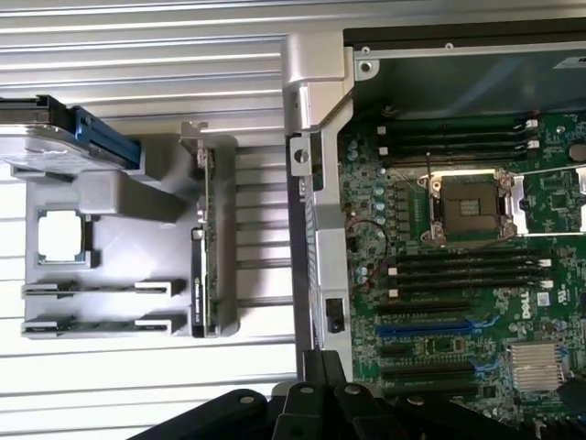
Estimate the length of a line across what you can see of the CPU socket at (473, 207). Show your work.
True size ≈ 7.9 cm
Edges: (429, 210), (509, 205)
Size in the image = √((509 − 429)² + (210 − 205)²) = 80 px
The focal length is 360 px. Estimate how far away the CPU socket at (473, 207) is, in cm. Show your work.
Distance from the camera = focal length × true size ÷ size in the image = 360 × 7.9 ÷ 80 = 35.5 cm
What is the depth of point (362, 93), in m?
0.280
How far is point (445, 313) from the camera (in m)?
0.356
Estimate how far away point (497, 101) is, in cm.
32.4
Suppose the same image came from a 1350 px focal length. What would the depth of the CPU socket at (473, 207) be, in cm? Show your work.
Distance from the camera = focal length × true size ÷ size in the image = 1350 × 7.9 ÷ 80 = 133.3 cm
